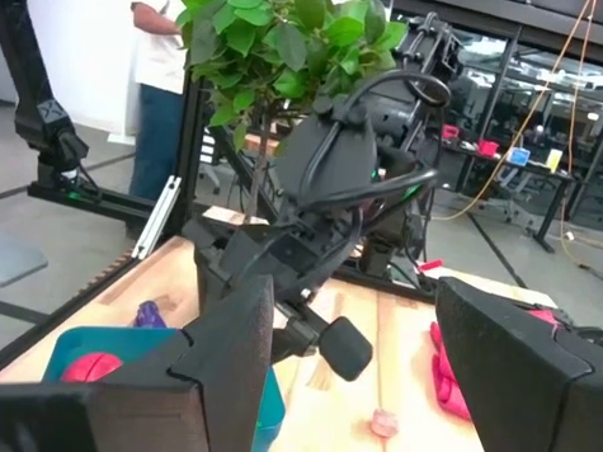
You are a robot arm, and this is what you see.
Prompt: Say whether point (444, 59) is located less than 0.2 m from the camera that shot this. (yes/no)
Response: No.

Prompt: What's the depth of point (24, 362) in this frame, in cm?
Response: 42.2 cm.

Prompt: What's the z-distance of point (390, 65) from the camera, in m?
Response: 0.384 m.

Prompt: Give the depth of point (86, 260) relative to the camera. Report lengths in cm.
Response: 220.8 cm.

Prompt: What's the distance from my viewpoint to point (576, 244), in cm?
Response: 442.1 cm.

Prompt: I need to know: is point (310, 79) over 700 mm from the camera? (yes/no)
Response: No.

